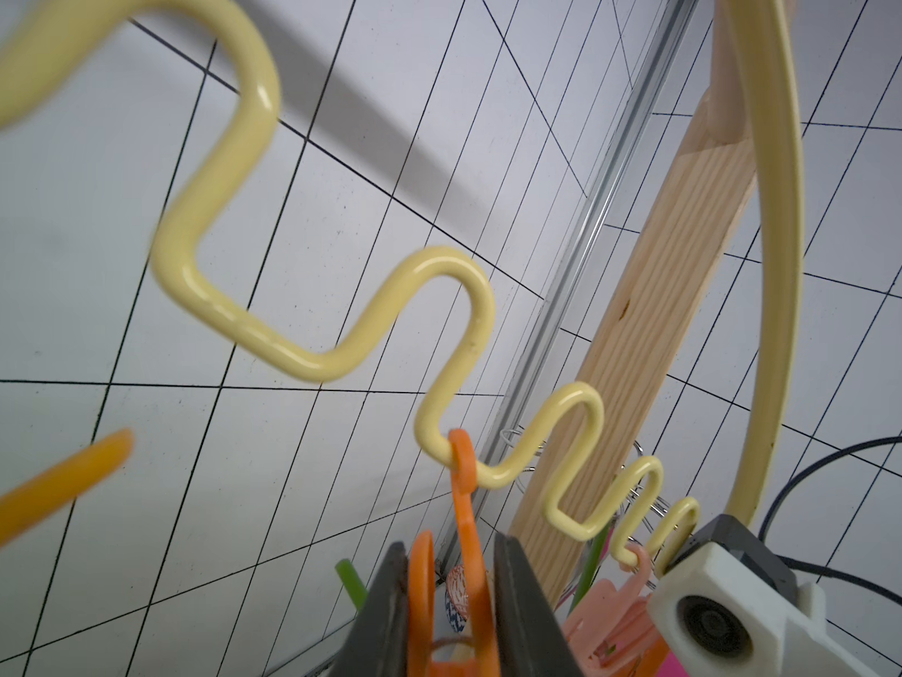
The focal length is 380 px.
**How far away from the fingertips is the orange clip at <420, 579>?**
I estimate 15 millimetres.

